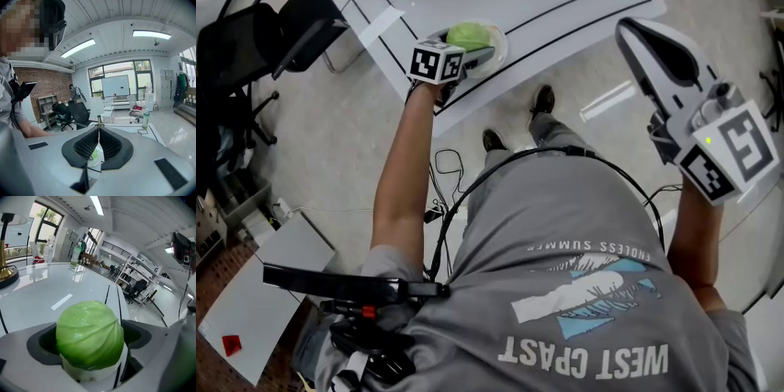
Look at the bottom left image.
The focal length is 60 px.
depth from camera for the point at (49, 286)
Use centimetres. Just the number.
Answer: 16.8
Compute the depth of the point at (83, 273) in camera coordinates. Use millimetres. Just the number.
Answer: 410
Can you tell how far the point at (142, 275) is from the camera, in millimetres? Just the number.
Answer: 2566
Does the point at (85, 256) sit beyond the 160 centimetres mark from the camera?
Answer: yes
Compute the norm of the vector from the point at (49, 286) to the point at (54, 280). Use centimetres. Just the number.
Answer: 5.1
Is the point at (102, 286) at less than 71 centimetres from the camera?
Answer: yes
